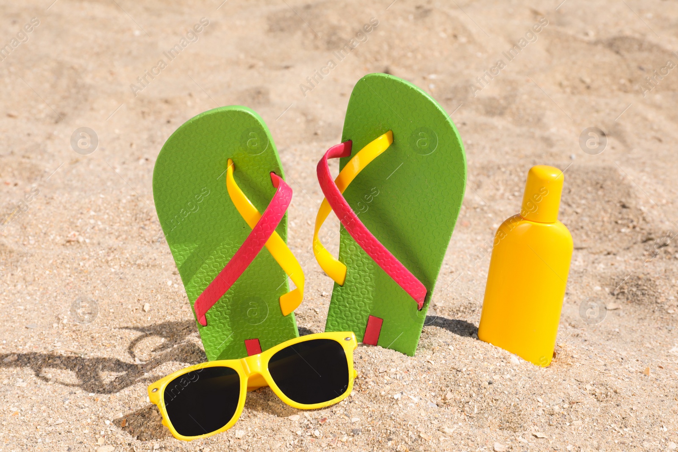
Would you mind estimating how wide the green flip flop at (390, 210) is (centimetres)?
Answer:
Close to 10.0 cm.
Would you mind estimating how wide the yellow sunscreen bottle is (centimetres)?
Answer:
Close to 5.8 cm.
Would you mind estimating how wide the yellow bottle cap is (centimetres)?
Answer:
Close to 2.6 cm.
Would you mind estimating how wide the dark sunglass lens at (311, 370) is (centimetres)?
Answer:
Close to 5.7 cm.
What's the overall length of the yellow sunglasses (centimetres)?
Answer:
Around 14.2 cm long.
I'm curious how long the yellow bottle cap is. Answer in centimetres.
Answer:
Estimated 4.1 cm.
